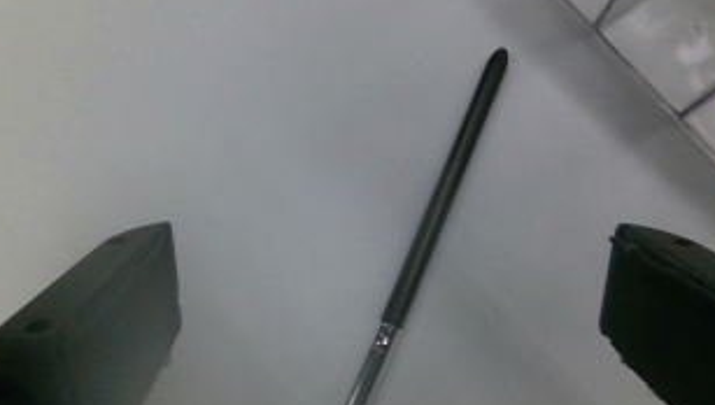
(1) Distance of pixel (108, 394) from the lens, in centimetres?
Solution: Approx. 7 cm
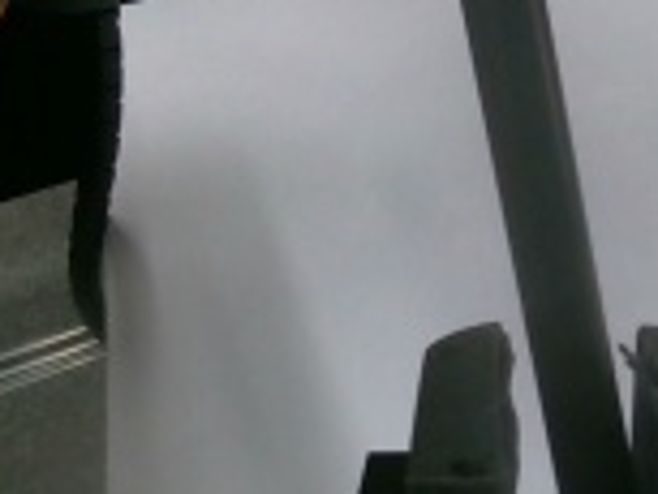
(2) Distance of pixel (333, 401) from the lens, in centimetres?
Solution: Approx. 24 cm
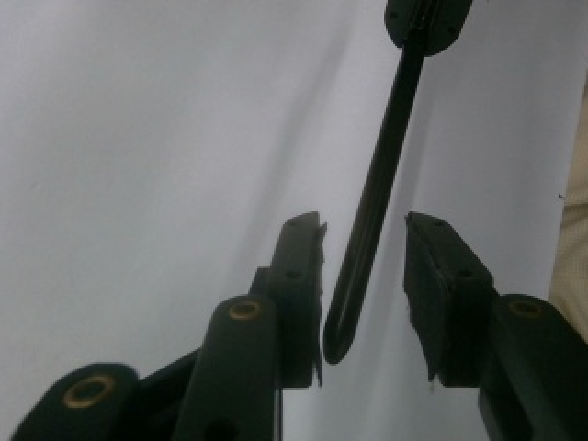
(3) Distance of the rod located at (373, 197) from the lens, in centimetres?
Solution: Approx. 9 cm
